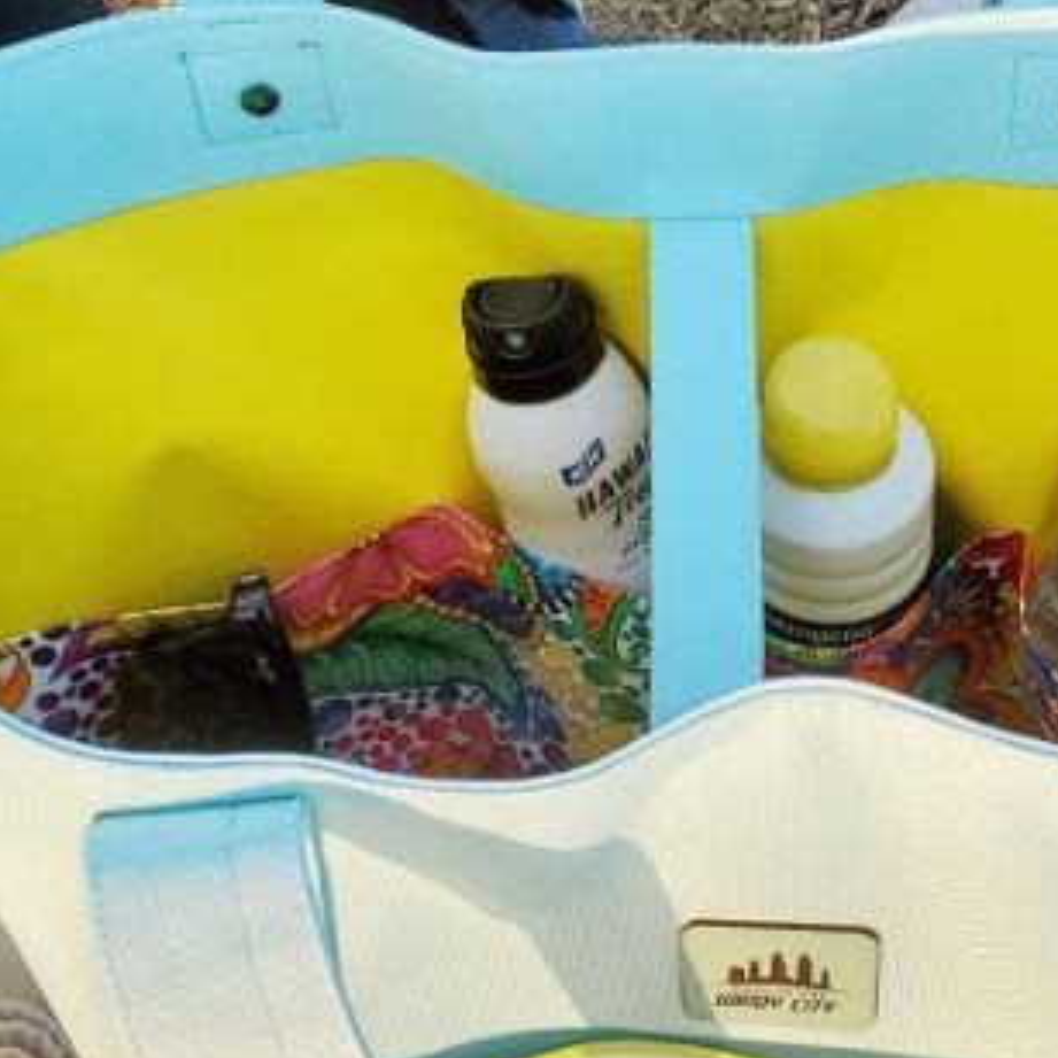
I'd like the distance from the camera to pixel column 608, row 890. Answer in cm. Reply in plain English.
Relative to the camera, pixel column 608, row 890 sits at a depth of 78.3 cm.
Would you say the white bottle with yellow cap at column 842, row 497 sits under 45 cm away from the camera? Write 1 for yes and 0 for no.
0
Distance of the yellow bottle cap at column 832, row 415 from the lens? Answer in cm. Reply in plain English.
From where the picture was taken, the yellow bottle cap at column 832, row 415 is about 88.9 cm away.
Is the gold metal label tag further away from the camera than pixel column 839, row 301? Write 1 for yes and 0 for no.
0
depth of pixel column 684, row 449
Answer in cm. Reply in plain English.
The distance from the camera to pixel column 684, row 449 comes out to 84.2 cm.
